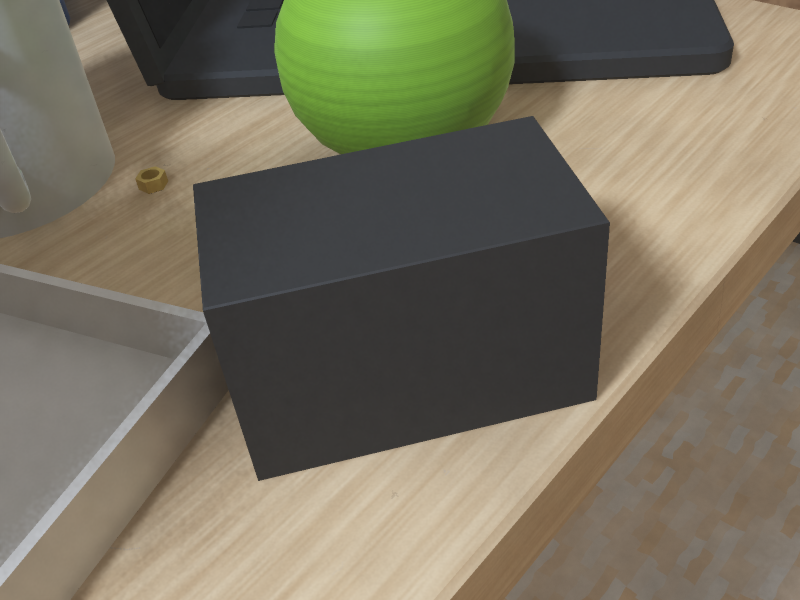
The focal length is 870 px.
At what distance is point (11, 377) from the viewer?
0.814 ft

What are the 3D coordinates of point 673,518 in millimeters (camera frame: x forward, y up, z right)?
(1148, -287, 360)

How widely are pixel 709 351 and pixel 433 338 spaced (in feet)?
4.155

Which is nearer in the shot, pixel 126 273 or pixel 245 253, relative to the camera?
pixel 245 253

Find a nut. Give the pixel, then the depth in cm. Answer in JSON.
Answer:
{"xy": [151, 180], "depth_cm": 31.7}

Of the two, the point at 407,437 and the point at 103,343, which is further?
the point at 103,343

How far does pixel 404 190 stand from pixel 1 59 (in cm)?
15.5

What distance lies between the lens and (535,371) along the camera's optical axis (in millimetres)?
212

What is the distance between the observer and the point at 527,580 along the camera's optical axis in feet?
3.611

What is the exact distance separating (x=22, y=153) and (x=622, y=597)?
0.967 metres

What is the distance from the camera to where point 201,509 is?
0.211 m

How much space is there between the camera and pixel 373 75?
26.8 cm

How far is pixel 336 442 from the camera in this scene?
212mm

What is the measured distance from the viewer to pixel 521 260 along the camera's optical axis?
18.9 cm

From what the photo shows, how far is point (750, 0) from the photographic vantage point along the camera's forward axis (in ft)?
1.297

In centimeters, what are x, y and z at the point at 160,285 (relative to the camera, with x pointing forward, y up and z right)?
(27.9, 0.5, -7.6)

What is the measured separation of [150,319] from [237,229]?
0.183 feet
